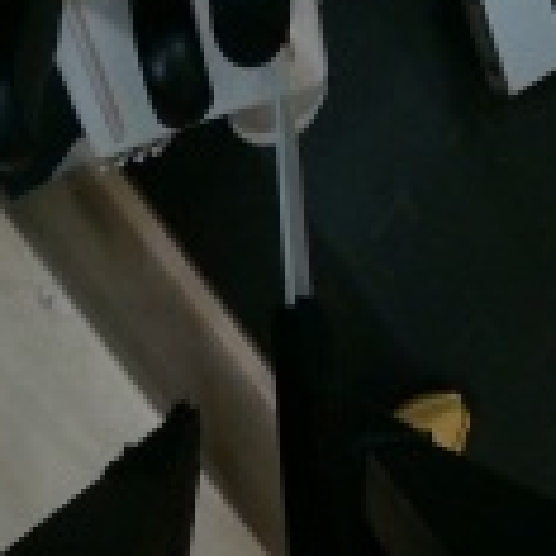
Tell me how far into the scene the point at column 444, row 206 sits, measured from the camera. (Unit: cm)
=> 30.9 cm
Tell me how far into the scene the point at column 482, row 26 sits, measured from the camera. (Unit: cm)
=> 27.5 cm
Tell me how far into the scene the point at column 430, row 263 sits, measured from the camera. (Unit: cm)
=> 31.4 cm
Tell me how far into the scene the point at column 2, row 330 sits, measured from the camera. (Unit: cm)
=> 21.6 cm
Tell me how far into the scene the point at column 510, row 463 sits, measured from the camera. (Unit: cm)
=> 32.6 cm
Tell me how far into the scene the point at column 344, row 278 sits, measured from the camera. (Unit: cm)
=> 31.9 cm
